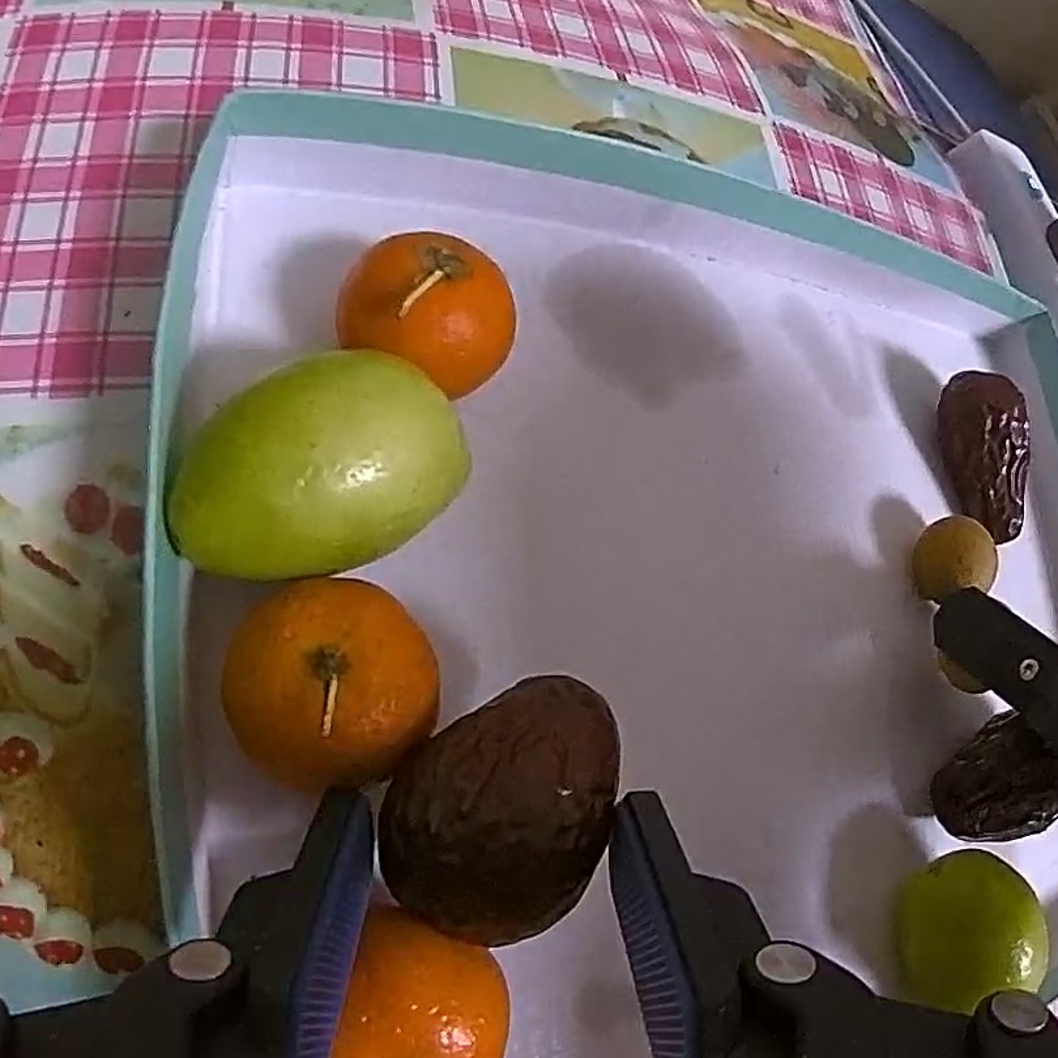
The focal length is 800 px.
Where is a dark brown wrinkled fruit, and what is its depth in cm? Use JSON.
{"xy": [494, 831], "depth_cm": 10.7}
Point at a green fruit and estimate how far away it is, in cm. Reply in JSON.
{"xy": [341, 453], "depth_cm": 12.5}
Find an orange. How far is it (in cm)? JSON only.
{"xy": [429, 1007], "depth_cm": 11.1}
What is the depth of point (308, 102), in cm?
14.9
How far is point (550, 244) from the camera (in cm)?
19.4
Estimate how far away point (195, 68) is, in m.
0.17
